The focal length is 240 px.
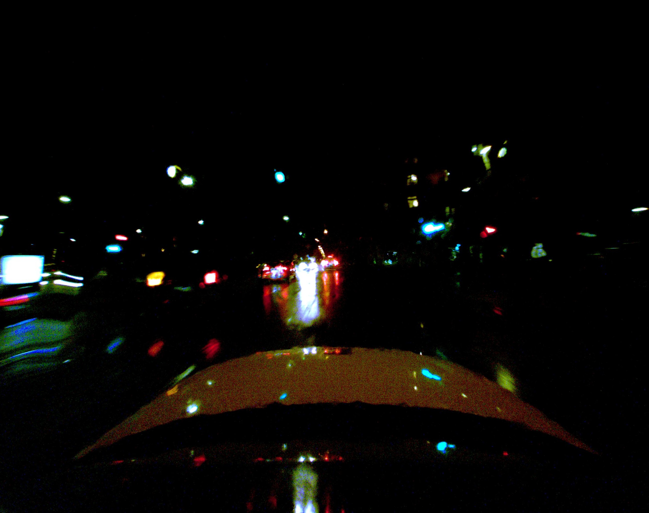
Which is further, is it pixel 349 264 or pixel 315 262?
pixel 349 264

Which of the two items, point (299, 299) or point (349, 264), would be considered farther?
point (349, 264)

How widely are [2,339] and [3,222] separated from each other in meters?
12.9

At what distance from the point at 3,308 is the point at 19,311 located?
9.0 inches

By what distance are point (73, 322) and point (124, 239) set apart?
7658 mm

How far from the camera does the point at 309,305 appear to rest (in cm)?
726

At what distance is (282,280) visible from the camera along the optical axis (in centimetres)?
1637

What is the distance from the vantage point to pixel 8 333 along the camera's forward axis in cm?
475

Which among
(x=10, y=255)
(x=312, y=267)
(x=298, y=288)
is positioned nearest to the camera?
(x=298, y=288)

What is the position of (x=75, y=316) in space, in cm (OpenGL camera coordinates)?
(-753, -180, -721)

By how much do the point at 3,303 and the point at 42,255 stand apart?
16420 millimetres

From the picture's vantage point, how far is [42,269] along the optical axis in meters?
15.8

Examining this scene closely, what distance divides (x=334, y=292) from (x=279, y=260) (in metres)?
7.79

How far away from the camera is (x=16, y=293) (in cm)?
495

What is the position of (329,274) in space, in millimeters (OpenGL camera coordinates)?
(15, -2618, -32822)

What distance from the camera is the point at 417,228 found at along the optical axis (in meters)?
38.4

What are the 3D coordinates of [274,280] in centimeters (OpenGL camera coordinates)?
(-362, -169, -1621)

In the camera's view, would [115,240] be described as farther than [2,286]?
Yes

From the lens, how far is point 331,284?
12.2 meters

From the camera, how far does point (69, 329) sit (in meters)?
5.74

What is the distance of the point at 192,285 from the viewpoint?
6.86 meters

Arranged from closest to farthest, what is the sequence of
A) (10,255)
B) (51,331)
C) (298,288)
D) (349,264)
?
(51,331) < (298,288) < (10,255) < (349,264)

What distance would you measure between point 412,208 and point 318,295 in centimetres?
3393
